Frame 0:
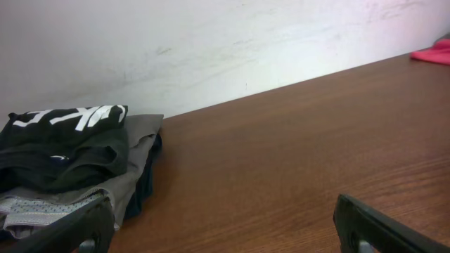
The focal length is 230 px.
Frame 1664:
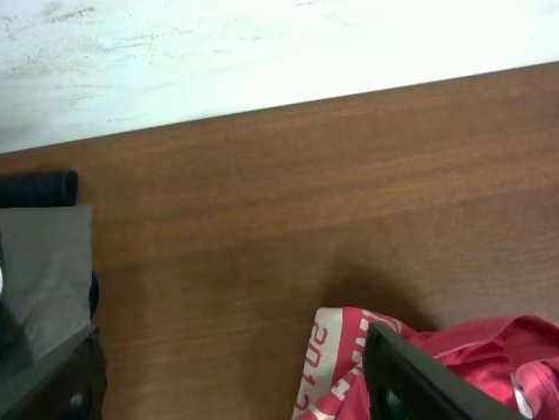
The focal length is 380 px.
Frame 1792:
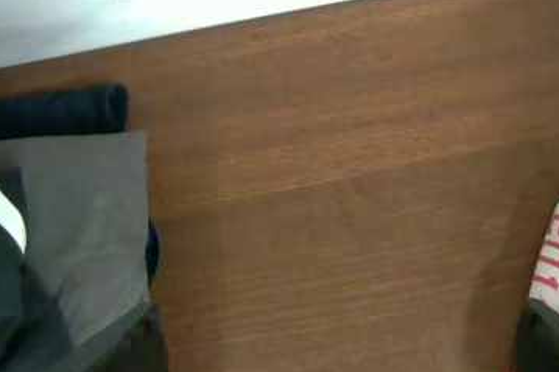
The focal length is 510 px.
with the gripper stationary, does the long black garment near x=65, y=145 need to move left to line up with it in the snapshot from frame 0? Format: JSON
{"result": false}
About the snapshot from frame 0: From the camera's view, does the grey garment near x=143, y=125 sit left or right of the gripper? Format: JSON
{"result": "left"}
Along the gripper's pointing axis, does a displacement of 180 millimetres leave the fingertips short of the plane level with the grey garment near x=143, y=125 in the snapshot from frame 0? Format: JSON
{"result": true}
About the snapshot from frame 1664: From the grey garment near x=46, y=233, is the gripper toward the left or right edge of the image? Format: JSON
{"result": "right"}
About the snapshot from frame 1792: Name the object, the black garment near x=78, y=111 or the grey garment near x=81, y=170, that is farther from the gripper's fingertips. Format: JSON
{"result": "black garment"}
